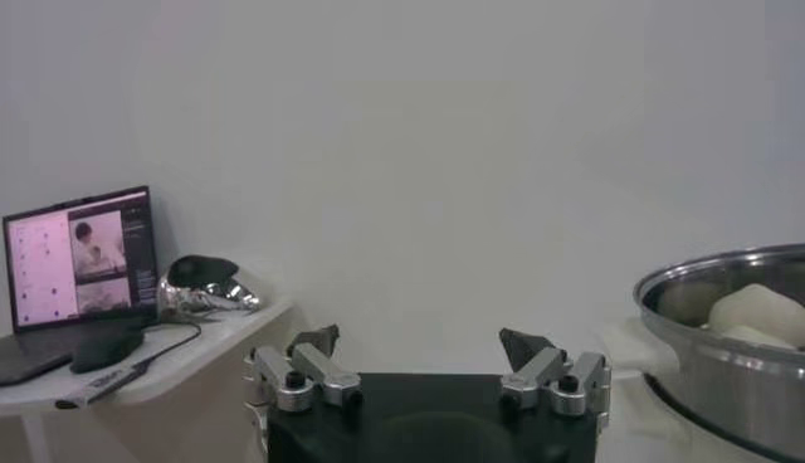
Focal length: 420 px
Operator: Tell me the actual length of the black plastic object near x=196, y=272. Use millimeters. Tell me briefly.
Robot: Somewhere around 124 mm.
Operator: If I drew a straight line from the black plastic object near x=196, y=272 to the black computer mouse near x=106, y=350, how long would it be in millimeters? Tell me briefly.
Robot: Best guess: 200 mm.
